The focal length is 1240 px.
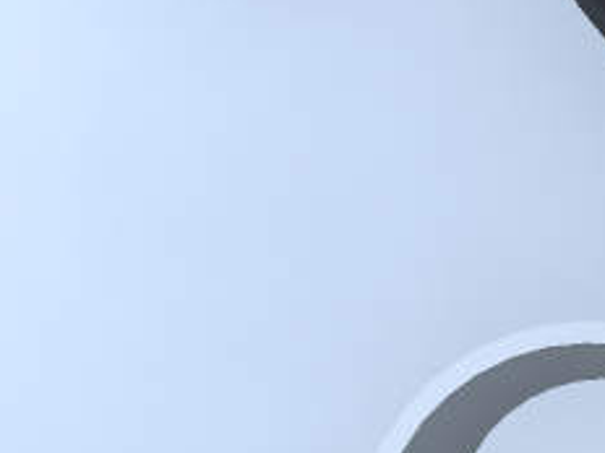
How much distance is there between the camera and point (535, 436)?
0.790 ft

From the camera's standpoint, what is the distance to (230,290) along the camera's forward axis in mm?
267

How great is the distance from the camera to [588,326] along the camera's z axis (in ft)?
0.55

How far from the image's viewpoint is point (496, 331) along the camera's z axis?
0.821ft

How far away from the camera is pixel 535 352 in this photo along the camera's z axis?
0.564 ft

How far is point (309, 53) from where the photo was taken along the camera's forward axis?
27.2cm
